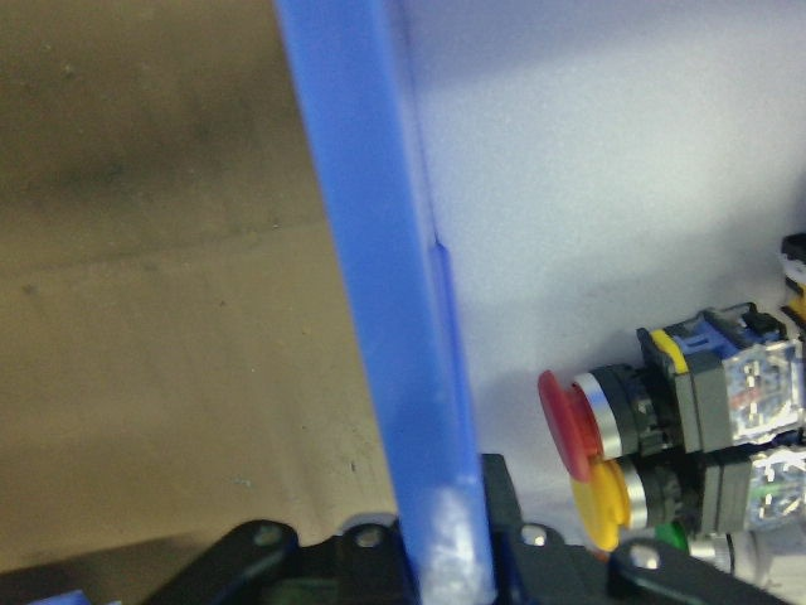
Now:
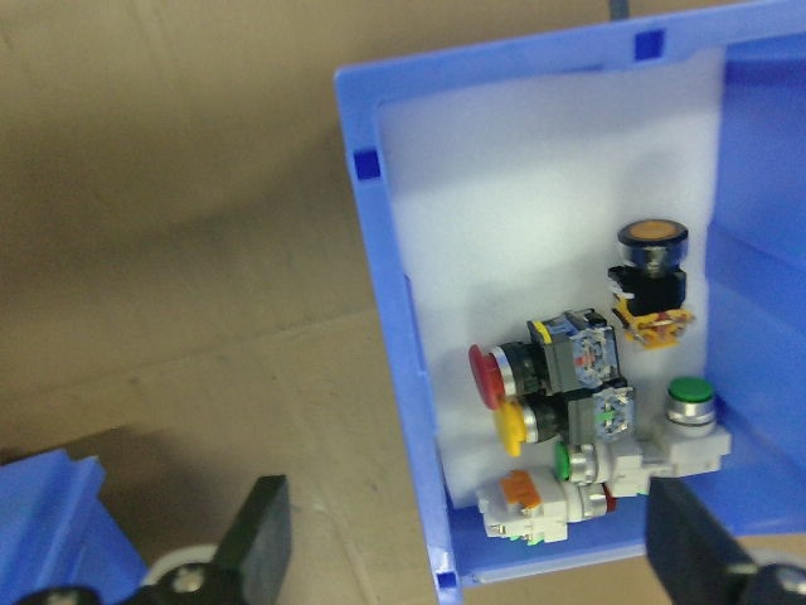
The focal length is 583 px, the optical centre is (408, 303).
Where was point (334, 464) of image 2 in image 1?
[303, 429]
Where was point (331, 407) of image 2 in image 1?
[303, 352]
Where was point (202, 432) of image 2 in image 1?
[125, 371]
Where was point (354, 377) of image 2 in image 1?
[336, 312]
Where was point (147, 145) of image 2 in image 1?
out of view
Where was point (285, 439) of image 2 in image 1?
[237, 389]
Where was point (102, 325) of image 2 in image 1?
out of view
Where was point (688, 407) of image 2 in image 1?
out of view
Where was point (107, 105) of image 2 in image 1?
out of view
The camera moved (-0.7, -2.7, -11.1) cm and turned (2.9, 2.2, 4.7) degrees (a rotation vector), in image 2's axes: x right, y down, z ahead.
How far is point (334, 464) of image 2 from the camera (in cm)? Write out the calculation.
In image 1: (303, 429)
Lens distortion: small
Without the rotation = (303, 429) rotated by (-2.9, -2.2, -4.7) degrees = (290, 471)
Shift in x = 290 − 334 = -44 px
Pixels from centre = 290 − 408 = -118 px
Depth = (focal length × move right − pixels from centre × move ahead) ÷ shift = (583 × (-0.7) − (-118) × (-11.1)) ÷ (-44) = (-408.1 − 1309.8) ÷ (-44) = -1717.9 ÷ (-44) = 39.0 cm
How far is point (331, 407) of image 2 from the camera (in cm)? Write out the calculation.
In image 1: (303, 352)
Lens distortion: small
Without the rotation = (303, 352) rotated by (-2.9, -2.2, -4.7) degrees = (285, 392)
Shift in x = 285 − 331 = -46 px
Pixels from centre = 285 − 408 = -123 px
Depth = (focal length × move right − pixels from centre × move ahead) ÷ shift = (583 × (-0.7) − (-123) × (-11.1)) ÷ (-46) = (-408.1 − 1365.3) ÷ (-46) = -1773.4 ÷ (-46) = 38.6 cm
